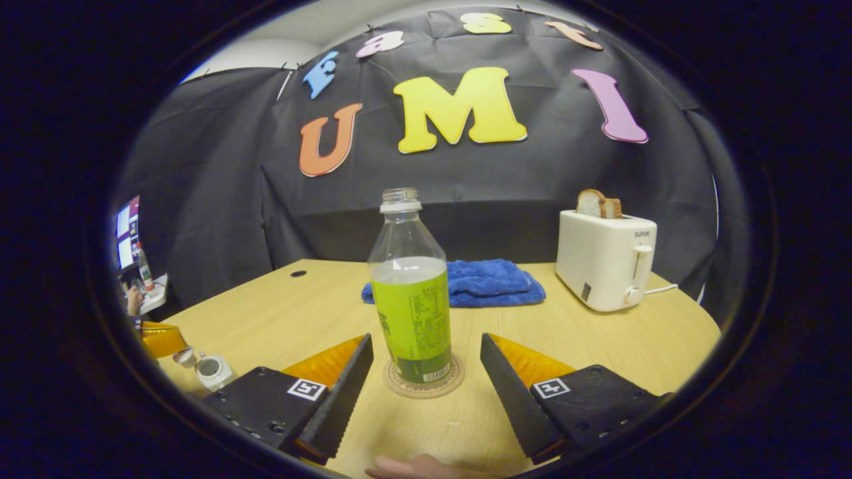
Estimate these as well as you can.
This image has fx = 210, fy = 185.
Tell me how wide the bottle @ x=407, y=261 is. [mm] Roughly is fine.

55 mm

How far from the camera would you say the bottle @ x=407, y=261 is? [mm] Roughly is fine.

147 mm

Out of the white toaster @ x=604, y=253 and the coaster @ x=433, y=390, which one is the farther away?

The white toaster

